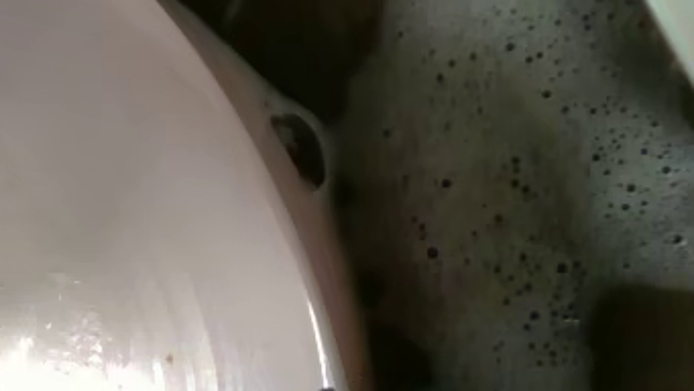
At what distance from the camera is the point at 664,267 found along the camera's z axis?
81 millimetres

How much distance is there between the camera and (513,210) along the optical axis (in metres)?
0.088

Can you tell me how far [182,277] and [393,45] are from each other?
0.054 m

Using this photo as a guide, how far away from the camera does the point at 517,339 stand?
91mm

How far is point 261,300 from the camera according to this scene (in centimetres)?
10.7

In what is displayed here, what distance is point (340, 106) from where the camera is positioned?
0.316 feet

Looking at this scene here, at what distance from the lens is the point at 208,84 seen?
0.337ft

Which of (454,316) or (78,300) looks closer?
(454,316)

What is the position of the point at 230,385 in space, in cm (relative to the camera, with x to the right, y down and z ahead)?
(-2.0, 3.2, 11.4)

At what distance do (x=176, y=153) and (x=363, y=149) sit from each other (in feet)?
0.110

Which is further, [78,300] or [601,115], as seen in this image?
[78,300]

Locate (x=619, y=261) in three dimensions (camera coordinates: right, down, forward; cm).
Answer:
(3.5, 0.8, 8.3)

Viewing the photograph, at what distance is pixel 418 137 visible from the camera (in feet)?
0.302

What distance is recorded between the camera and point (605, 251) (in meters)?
0.084

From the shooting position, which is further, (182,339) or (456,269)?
(182,339)

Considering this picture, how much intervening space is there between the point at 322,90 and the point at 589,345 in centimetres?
5.1

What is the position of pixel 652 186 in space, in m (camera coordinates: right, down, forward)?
(0.037, -0.001, 0.080)

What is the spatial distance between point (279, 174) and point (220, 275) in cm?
2.2

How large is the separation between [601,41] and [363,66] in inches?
1.26

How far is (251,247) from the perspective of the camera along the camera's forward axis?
4.17 inches

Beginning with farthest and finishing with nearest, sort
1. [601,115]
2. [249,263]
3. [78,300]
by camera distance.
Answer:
1. [78,300]
2. [249,263]
3. [601,115]

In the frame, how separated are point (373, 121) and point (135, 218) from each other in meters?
0.049

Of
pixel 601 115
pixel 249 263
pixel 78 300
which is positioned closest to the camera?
pixel 601 115
